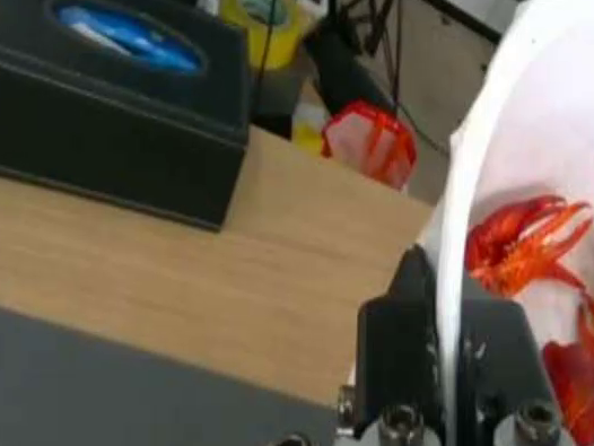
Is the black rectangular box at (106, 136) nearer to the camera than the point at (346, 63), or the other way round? the black rectangular box at (106, 136)
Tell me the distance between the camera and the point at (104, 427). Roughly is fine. ~407mm
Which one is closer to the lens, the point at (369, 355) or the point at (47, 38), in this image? the point at (369, 355)
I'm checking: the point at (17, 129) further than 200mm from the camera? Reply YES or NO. YES
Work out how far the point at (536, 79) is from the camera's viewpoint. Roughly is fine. ~170mm
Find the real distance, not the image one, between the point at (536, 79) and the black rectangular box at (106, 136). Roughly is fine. ~387mm
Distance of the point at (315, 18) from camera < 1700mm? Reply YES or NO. NO
